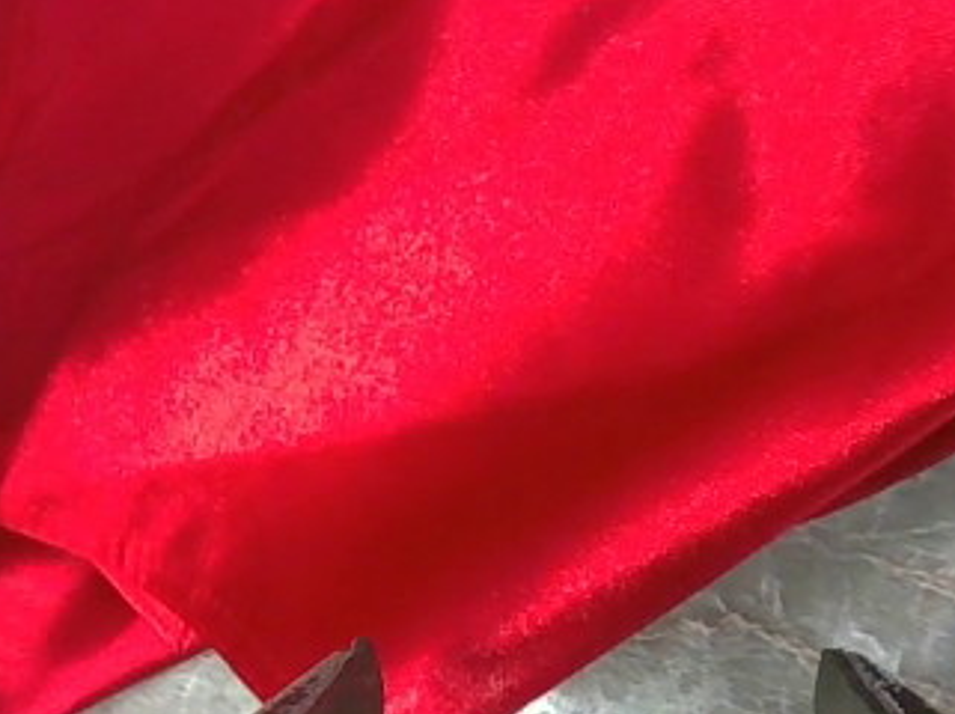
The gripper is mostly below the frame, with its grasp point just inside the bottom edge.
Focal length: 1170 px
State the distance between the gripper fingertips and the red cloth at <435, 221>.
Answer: 10 cm from the fingertips.
